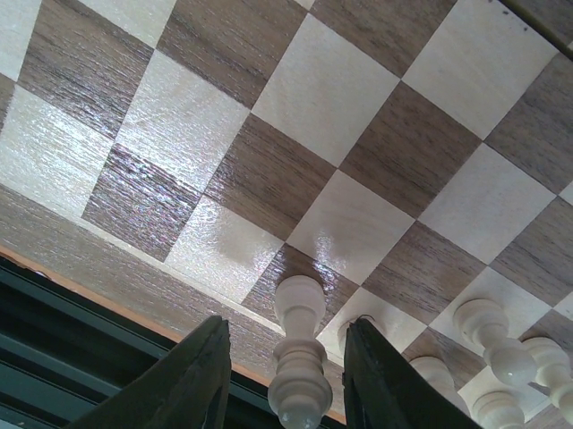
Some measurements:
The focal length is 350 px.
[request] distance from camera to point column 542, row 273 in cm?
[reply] The distance between the lens and point column 542, row 273 is 11.6 cm.
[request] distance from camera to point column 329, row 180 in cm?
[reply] The distance between the lens and point column 329, row 180 is 10.7 cm.
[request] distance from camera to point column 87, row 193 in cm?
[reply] The distance between the lens and point column 87, row 193 is 11.2 cm.
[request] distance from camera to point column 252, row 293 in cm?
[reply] The distance between the lens and point column 252, row 293 is 12.3 cm.
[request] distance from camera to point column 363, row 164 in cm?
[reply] The distance between the lens and point column 363, row 164 is 10.5 cm.
